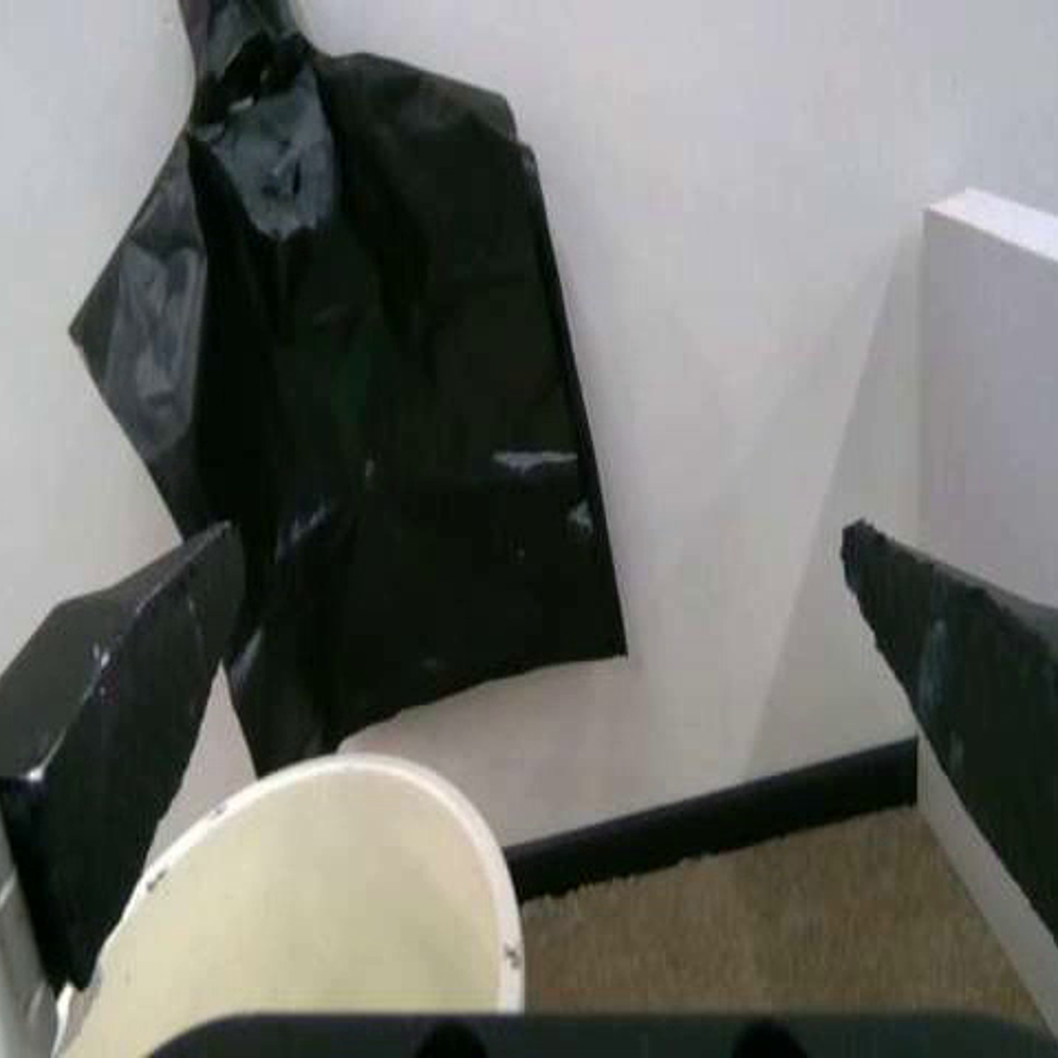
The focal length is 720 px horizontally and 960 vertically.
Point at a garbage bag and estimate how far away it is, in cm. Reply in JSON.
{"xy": [322, 336], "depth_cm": 43.3}
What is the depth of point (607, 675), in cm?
58.7
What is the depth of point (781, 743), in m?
0.612
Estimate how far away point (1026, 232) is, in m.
0.400
